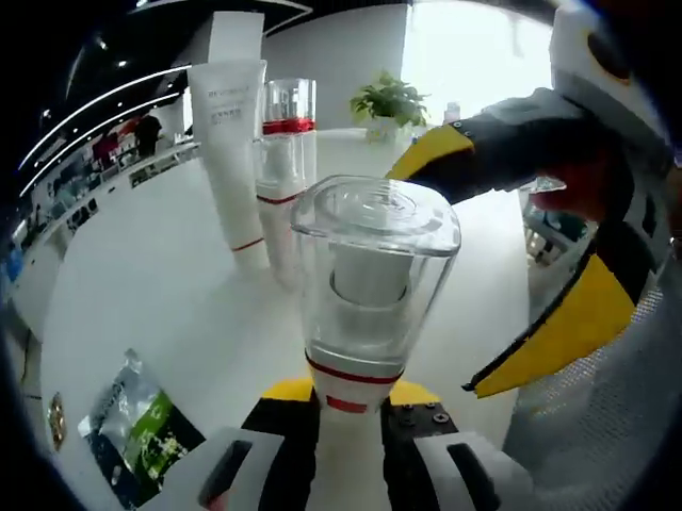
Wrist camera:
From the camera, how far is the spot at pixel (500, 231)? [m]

Roughly 0.301 meters.

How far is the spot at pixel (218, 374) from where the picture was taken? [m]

The camera is 0.124 meters from the spot at pixel (218, 374).

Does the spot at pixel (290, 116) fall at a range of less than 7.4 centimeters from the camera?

No

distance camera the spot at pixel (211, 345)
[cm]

Estimated at 13.9 centimeters.

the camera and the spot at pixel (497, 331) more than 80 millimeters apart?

Yes

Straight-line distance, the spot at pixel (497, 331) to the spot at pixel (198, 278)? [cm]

Close to 28.5 centimeters.

